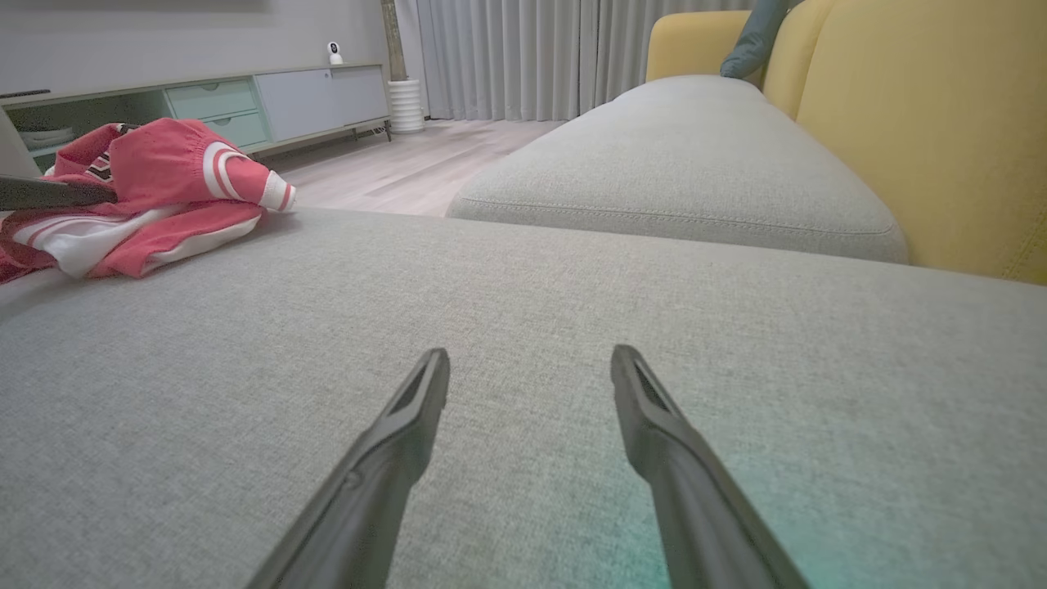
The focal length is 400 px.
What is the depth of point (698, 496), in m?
0.066
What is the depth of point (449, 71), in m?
3.621
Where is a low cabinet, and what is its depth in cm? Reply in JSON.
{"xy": [246, 101], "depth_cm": 195.2}
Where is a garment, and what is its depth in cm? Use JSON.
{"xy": [156, 196], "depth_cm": 28.0}
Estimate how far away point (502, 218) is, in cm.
51.4
